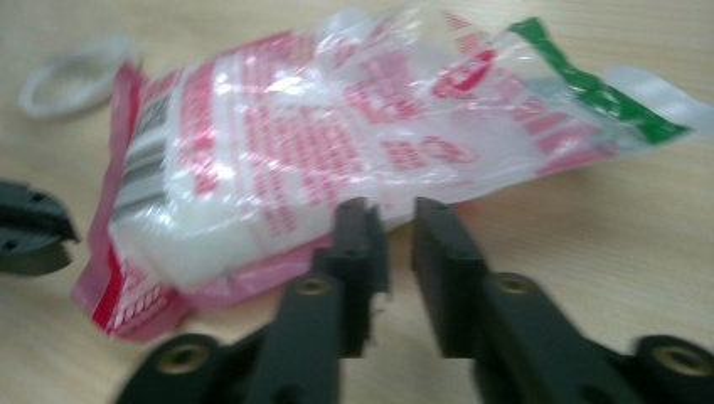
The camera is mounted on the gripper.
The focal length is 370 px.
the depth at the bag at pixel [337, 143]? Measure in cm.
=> 11.3 centimetres from the camera.
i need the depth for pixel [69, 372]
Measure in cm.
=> Around 13.6 centimetres.
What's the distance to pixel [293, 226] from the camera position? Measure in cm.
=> That's 9.9 centimetres.
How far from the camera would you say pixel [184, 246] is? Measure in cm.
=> About 9.8 centimetres from the camera.
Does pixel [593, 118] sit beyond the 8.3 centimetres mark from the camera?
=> Yep.
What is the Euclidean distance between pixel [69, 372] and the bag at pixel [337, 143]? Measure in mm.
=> About 133 millimetres.
